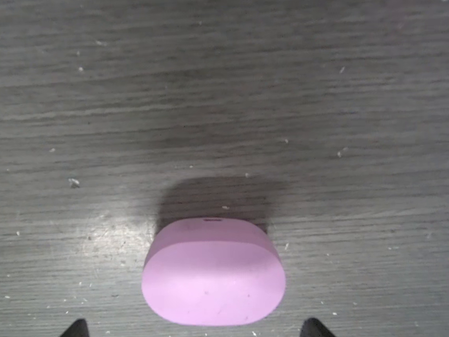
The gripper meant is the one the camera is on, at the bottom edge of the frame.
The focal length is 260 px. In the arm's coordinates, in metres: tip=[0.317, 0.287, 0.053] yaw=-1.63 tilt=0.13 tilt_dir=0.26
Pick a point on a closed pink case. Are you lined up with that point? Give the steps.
Closed pink case: pixel (213, 274)
Spot straight below the gripper: (204, 304)
Error right in the picture ≈ 0.003 m
Error up in the picture ≈ 0.012 m
Picture right, in the arm's axes = (cos(yaw), sin(yaw)) = (cos(-1.63), sin(-1.63)) = (-0.059, -0.998)
Picture up, in the arm's axes = (-sin(yaw), cos(yaw)) = (0.998, -0.059)
Move = error right · picture right + error up · picture up = 0.003 · (-0.059, -0.998) + 0.012 · (0.998, -0.059) = (0.012, -0.004) m
Target = tip + move = (0.317, 0.287) + (0.012, -0.004) = (0.329, 0.283) m
Length of the move = √(0.012² + (-0.004)²) = 0.013 m
Lined up (within 0.02 m)? 0.013 < 0.02, so yes
